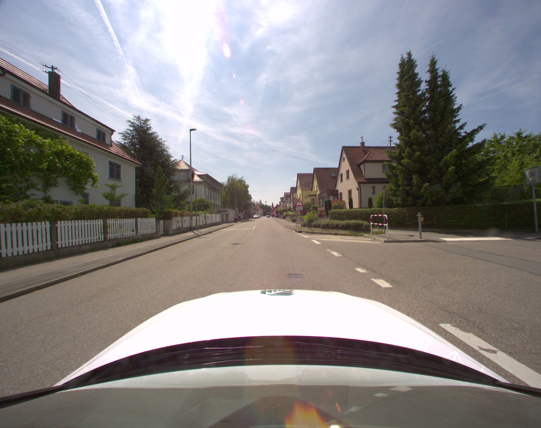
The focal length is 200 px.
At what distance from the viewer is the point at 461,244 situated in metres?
8.53

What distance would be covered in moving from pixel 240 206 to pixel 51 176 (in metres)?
38.4

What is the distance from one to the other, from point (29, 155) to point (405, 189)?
70.8ft

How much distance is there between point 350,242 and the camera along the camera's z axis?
32.5 ft

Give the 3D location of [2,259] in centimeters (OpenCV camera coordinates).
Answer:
(-809, 138, 603)

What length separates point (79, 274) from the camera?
573cm

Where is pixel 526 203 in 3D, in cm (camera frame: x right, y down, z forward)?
(1373, -50, 1103)

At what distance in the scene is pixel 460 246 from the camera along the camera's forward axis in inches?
324

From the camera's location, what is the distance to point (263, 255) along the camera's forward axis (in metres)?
7.35

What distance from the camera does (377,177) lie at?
83.5 feet

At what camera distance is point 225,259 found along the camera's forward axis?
689cm

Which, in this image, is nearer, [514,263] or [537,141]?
[514,263]

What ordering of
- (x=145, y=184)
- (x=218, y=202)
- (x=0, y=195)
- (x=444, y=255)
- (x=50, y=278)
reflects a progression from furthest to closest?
(x=218, y=202), (x=145, y=184), (x=0, y=195), (x=444, y=255), (x=50, y=278)

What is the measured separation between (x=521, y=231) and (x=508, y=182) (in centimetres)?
645

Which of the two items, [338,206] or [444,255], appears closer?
[444,255]

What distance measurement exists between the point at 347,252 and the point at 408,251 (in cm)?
230

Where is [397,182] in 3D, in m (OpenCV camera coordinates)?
(9.10, -2.21, 14.96)

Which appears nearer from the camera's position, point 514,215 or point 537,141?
point 514,215

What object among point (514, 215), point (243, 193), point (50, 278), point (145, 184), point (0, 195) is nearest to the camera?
point (50, 278)

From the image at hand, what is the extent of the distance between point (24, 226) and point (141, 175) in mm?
18983

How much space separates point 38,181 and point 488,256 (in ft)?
64.6

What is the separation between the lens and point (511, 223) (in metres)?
11.2

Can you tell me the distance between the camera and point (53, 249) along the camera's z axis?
24.4 ft
